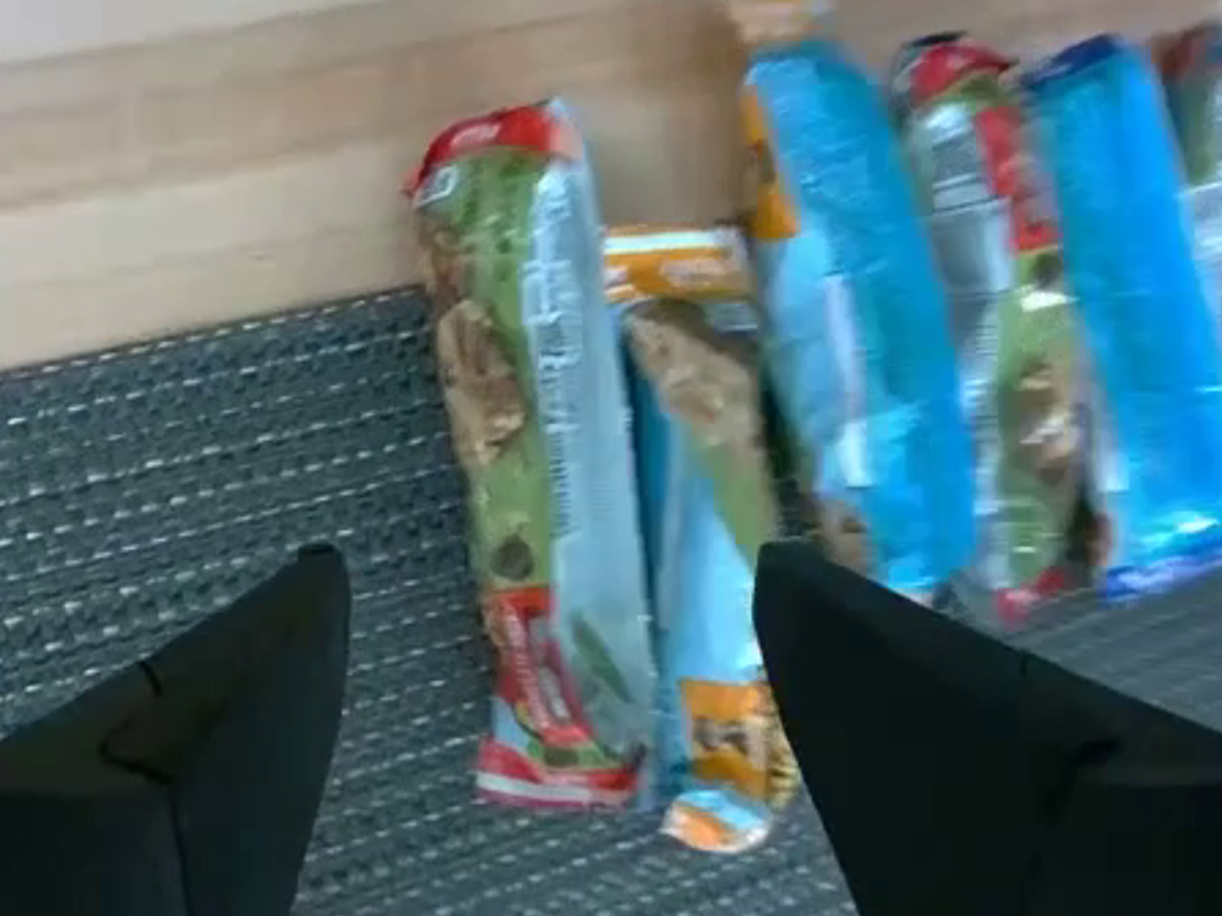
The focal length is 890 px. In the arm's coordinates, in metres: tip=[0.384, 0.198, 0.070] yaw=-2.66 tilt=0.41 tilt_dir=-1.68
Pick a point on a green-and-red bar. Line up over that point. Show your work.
Green-and-red bar: at (531, 460)
Where the gripper would land: (486, 540)
Error right in the picture: about 0.007 m
Error up in the picture: about 0.014 m
Picture right, in the arm's axes = (cos(yaw), sin(yaw)) = (cos(-2.66), sin(-2.66)) = (-0.886, -0.463)
Picture up, in the arm's axes = (-sin(yaw), cos(yaw)) = (0.463, -0.886)
Move = error right * picture right + error up * picture up = 0.007 * (-0.886, -0.463) + 0.014 * (0.463, -0.886) = (0.000, -0.016) m
Target = tip + move = (0.384, 0.198) + (0.000, -0.016) = (0.384, 0.182) m
Distance to move = sqrt(0.000^2 + (-0.016)^2) = 0.016 m
Lined up before moving (within 0.02 m)? 0.016 < 0.02, so yes
